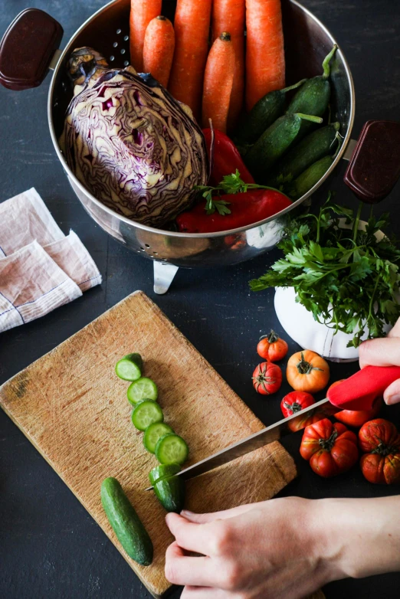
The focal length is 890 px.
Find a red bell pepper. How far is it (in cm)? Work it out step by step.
Position in the image: (237, 215)
Endpoints: (178, 226), (288, 198)
Size in the image = sqrt((288 - 178)^2 + (226 - 198)^2) = 114 px
Actual size: about 10.6 cm
Distance from the camera = focal length * actual size / size in the image = 890 * 10.6 / 114 = 82.8 cm
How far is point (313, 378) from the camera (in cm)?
85.6
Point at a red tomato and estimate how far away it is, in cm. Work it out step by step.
Position in the image: (329, 448)
Endpoints: (305, 430), (353, 465)
Size in the image = sqrt((353 - 305)^2 + (465 - 430)^2) = 59 px
Actual size: about 5.6 cm
Distance from the camera = focal length * actual size / size in the image = 890 * 5.6 / 59 = 84.5 cm
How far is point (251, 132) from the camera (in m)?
0.91
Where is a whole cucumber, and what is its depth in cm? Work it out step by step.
Position in the image: (313, 95)
Endpoints: (300, 135), (336, 46)
Size in the image = sqrt((336 - 300)^2 + (135 - 46)^2) = 96 px
Actual size: about 9.3 cm
Distance from the camera = focal length * actual size / size in the image = 890 * 9.3 / 96 = 86.2 cm
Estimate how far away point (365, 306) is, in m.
0.80
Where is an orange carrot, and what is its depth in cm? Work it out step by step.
Position in the image: (218, 83)
Endpoints: (214, 128), (224, 31)
Size in the image = sqrt((224 - 214)^2 + (128 - 31)^2) = 98 px
Actual size: about 9.5 cm
Distance from the camera = focal length * actual size / size in the image = 890 * 9.5 / 98 = 86.3 cm
